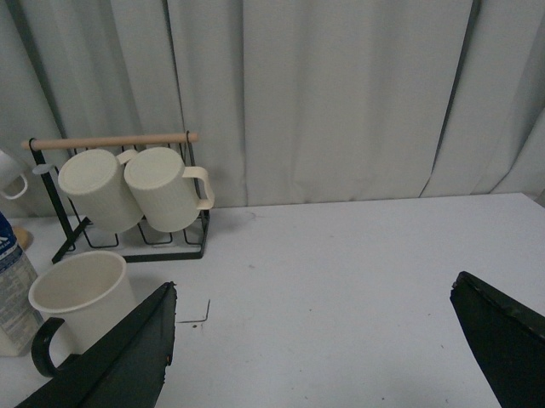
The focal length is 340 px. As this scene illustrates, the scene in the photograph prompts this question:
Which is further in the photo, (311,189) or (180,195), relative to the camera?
(311,189)

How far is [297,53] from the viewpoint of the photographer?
1.602 ft

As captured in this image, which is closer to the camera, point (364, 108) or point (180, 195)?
point (180, 195)

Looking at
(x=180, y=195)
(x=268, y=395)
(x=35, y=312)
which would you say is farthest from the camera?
(x=180, y=195)

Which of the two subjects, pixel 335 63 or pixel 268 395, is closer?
pixel 268 395

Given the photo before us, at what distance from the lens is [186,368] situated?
363mm

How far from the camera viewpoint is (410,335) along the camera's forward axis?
395 mm

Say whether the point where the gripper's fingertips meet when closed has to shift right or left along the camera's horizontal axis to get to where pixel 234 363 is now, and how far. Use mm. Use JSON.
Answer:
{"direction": "left", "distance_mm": 50}

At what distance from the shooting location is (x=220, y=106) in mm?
525

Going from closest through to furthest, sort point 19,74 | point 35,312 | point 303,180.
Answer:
point 35,312
point 19,74
point 303,180

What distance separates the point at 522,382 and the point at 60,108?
0.615 m

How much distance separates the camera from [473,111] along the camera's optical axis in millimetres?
550

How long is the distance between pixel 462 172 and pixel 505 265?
0.661 ft

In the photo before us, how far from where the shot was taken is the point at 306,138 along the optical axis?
0.568 m

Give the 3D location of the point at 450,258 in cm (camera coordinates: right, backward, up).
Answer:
(27.1, -51.3, -7.7)

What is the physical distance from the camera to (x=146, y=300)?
0.088 meters

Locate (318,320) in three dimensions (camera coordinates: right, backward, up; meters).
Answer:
(0.056, -0.417, -0.138)

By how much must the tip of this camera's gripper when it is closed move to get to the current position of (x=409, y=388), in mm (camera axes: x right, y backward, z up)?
(130, -240, -160)

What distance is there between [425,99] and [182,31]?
379mm

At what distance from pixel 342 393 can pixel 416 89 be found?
44.6cm

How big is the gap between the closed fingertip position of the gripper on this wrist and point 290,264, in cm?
41.3

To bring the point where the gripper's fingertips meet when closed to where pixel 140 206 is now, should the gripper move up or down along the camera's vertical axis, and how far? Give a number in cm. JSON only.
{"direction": "up", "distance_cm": 2.5}

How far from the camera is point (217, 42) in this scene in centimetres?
47.2

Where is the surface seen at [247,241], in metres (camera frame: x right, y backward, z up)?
(-0.042, -0.557, -0.055)

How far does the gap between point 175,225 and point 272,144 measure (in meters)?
0.211

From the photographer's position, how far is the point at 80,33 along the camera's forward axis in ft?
1.475

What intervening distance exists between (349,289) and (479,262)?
21.3 centimetres
